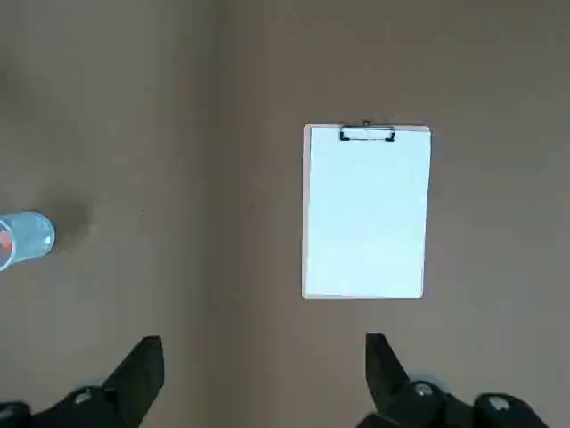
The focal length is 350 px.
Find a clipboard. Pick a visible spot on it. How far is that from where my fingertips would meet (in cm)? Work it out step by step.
Where the fingertips would meet: at (267, 336), depth ≈ 15.6 cm
Clipboard: at (365, 171), depth ≈ 60.6 cm
Ahead = object depth - fingertip depth = 60.6 - 15.6 = 45.0 cm
Right of the fingertips ≈ 14.8 cm
Down from the fingertips ≈ -13.2 cm
Distance = √(ahead² + right² + down²) = √(45.0² + 14.8² + (-13.2)²) = 49.2 cm
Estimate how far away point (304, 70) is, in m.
0.590
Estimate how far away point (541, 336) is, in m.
0.638
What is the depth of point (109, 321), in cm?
62.1
